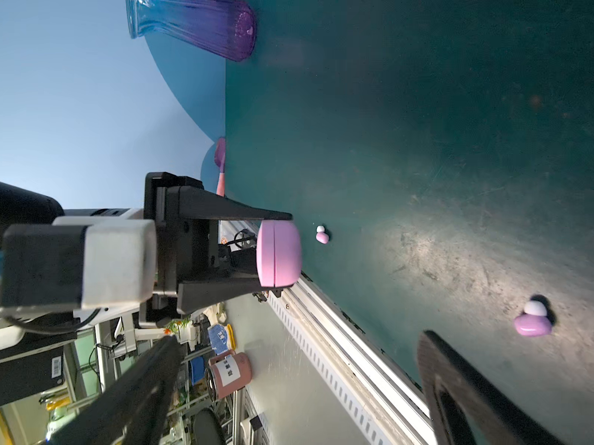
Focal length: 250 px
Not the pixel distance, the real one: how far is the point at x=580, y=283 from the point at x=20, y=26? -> 35.0 inches
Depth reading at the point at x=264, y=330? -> 25.0 inches
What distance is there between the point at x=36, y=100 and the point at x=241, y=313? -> 27.0 inches
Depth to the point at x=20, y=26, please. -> 17.8 inches
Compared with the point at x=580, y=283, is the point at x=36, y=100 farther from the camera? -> yes
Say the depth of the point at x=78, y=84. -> 21.0 inches
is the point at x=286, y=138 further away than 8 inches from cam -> yes
